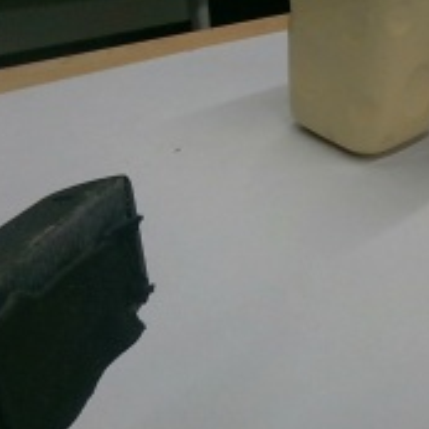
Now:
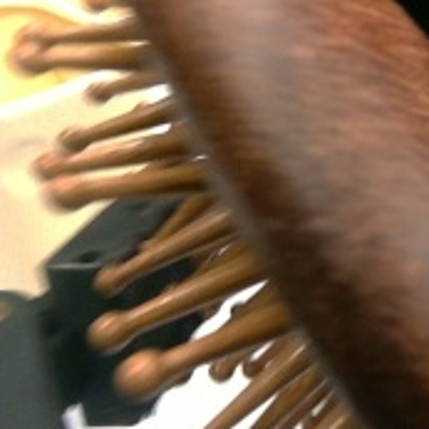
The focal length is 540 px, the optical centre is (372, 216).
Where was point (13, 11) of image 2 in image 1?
out of view
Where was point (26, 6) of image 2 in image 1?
out of view
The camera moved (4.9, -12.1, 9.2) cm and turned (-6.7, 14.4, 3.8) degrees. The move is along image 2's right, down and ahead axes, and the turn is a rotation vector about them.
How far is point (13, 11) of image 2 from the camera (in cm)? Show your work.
Same point in image 1: out of view, so can't triangulate
Depth ≈ 21.9 cm
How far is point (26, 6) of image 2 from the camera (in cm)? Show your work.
Same point in image 1: out of view, so can't triangulate
Depth ≈ 22.0 cm
